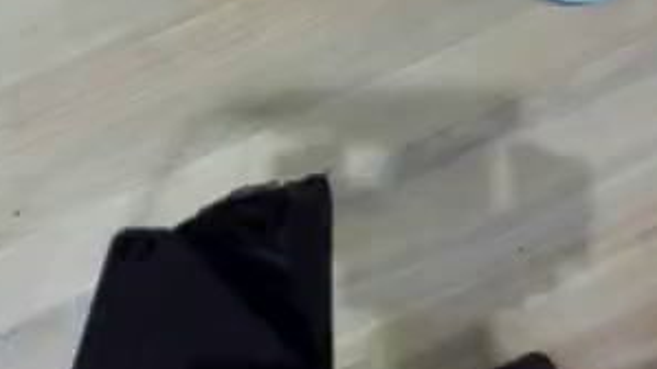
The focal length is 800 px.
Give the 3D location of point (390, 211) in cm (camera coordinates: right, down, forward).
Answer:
(3.9, 1.7, 50.5)

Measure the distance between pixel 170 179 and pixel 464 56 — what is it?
0.659 feet

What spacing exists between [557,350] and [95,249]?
0.30 metres

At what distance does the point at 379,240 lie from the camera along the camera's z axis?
0.51 meters

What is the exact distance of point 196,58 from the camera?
50.0 cm

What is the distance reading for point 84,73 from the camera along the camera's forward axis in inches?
19.73

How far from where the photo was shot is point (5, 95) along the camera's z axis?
1.647 ft

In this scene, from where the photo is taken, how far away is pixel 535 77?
1.640ft

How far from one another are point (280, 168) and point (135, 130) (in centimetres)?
9.4

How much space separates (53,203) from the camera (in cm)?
50.6

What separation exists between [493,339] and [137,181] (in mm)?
245

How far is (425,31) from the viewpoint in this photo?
499 millimetres

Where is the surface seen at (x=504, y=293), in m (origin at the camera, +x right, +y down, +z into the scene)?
(0.111, 0.068, 0.508)

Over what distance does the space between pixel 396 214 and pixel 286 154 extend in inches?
3.09

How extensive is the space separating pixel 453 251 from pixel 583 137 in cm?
10.9

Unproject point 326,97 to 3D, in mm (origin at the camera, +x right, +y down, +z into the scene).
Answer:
(-1, -55, 501)

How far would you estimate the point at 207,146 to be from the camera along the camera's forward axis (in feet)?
1.65

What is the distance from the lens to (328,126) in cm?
50.2
